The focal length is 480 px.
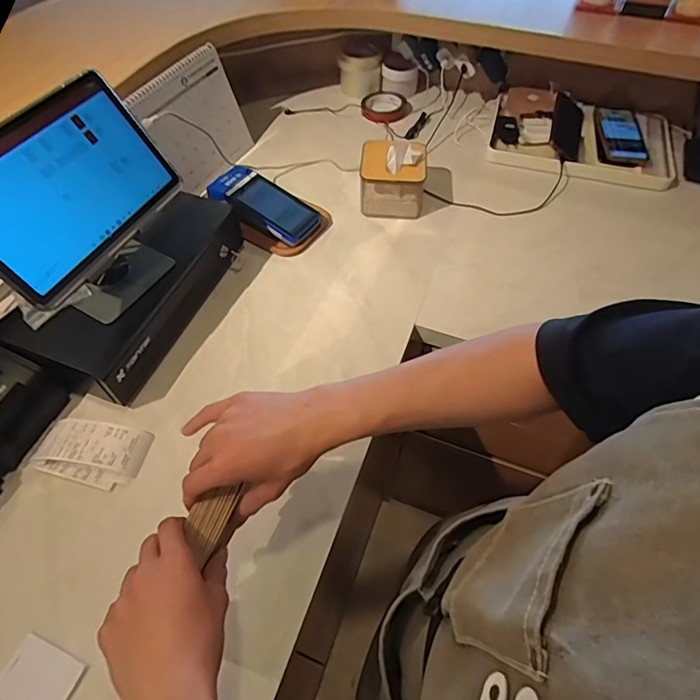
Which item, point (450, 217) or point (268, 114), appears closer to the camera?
point (450, 217)

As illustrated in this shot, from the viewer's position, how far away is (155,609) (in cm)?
35.9

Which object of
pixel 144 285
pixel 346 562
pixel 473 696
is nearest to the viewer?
pixel 473 696

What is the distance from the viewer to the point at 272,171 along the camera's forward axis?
0.922 m

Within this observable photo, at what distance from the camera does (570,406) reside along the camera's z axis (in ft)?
1.338

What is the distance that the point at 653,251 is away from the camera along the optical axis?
809 mm

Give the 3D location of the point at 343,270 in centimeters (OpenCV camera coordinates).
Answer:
(-1.2, -13.5, 79.8)

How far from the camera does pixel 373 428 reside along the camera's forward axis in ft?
1.368

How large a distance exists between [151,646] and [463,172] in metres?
0.891

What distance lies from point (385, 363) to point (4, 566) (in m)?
0.515

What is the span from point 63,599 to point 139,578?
0.730ft

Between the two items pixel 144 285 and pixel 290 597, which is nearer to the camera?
pixel 290 597

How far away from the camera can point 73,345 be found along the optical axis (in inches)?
23.62

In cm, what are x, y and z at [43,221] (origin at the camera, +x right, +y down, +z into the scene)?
(-33.4, -14.2, 51.4)

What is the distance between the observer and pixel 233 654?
50.1 centimetres

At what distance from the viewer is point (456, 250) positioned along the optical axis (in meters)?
0.818

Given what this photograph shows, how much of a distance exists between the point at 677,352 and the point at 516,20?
108.5cm

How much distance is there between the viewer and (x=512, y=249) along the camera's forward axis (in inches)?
31.98

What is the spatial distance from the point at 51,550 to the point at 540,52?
107.8 centimetres

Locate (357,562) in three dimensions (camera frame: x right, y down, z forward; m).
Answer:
(0.020, 0.598, 1.391)

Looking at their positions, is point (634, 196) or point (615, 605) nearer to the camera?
point (615, 605)

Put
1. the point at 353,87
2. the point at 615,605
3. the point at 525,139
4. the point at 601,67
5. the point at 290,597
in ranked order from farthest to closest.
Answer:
the point at 353,87, the point at 525,139, the point at 601,67, the point at 290,597, the point at 615,605

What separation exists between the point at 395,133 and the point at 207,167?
40.5cm
